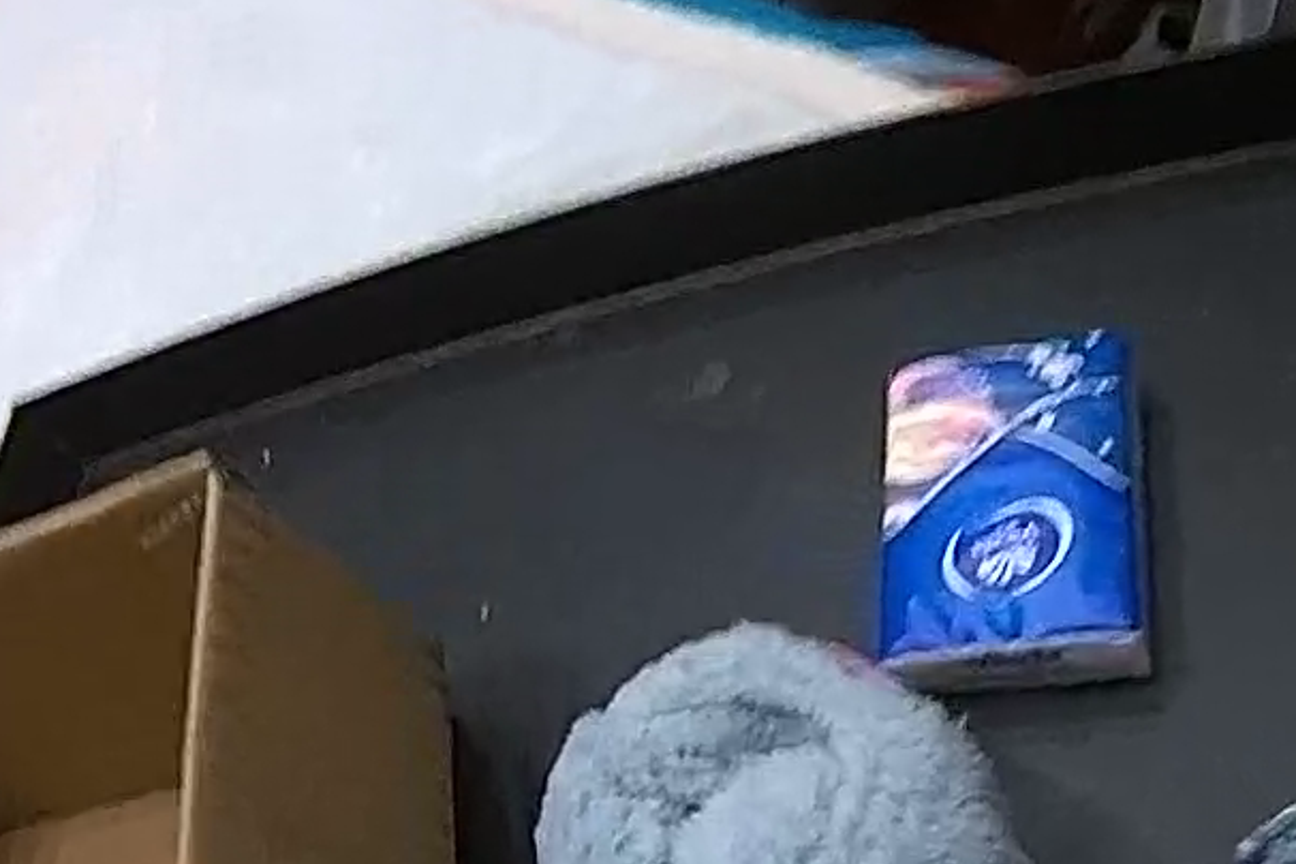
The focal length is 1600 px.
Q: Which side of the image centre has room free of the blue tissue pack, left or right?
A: left
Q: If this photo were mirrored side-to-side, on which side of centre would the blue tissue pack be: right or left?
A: left
